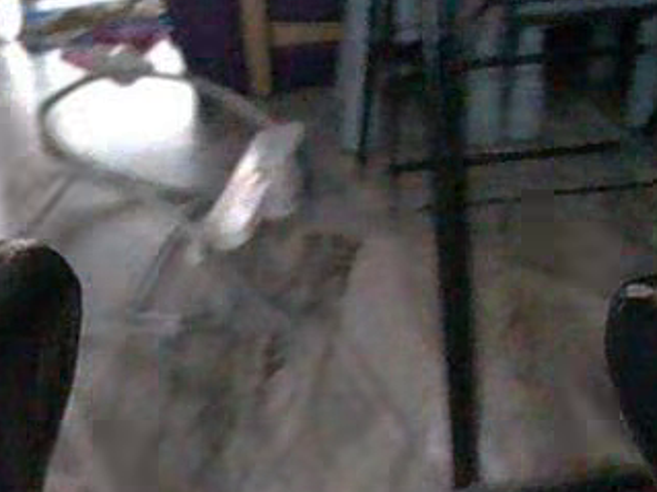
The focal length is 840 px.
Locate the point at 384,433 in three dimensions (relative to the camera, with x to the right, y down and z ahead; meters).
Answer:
(0.069, 0.237, 1.053)

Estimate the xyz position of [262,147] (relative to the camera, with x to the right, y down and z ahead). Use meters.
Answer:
(-0.103, -0.152, 1.280)

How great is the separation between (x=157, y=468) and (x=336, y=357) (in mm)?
293

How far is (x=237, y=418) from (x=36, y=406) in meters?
1.02

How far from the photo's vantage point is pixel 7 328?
7.7 centimetres

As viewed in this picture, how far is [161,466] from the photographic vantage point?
102.1 cm

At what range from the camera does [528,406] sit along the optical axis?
106.8 centimetres

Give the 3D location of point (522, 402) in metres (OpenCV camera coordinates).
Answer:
(0.247, 0.201, 1.074)

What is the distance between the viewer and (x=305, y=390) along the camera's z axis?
1121 mm

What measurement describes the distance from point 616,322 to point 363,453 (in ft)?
3.14

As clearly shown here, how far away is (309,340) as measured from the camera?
1195 mm

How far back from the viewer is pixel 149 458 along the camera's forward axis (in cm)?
103.3

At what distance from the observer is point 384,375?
1.14 metres

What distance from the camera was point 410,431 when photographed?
3.456 feet

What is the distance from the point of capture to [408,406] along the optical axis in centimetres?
108.6
